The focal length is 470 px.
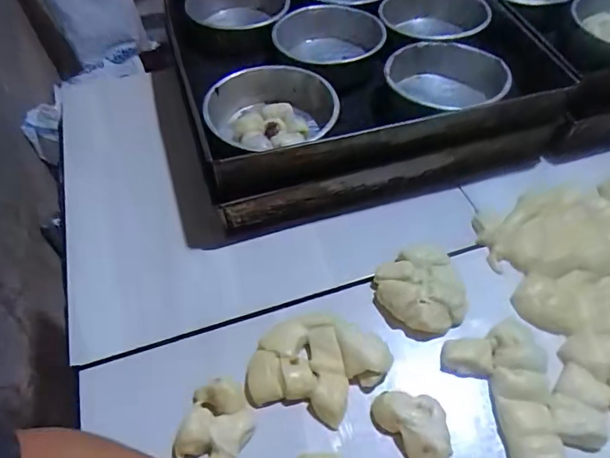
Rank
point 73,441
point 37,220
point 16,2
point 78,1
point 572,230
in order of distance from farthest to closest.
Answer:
1. point 16,2
2. point 78,1
3. point 37,220
4. point 572,230
5. point 73,441

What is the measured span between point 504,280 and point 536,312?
0.054 metres

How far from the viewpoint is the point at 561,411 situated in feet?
1.395

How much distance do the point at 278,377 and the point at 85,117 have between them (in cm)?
133.0

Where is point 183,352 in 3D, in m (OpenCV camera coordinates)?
(-0.169, 0.172, 0.651)

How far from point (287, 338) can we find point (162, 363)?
0.866ft

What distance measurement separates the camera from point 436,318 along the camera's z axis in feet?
1.585

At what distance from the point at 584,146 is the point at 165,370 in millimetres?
653

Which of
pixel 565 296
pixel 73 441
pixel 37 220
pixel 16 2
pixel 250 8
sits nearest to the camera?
pixel 73 441

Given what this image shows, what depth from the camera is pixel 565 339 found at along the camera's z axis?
0.472 meters

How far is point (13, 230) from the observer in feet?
4.604

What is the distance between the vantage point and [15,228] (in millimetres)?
1404

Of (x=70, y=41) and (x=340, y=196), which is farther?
(x=70, y=41)

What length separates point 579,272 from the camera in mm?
513

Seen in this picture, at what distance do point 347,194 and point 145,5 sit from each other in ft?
6.792

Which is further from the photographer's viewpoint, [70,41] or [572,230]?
[70,41]

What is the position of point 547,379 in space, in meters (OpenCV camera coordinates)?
(0.230, 0.143, 0.442)

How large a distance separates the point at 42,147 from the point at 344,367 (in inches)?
59.74

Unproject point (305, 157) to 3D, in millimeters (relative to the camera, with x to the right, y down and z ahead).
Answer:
(1, -80, 522)

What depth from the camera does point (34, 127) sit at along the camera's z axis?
1562 millimetres

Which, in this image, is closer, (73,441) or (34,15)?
(73,441)

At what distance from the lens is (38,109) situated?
1.549 metres

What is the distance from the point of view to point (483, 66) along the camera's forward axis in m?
0.661
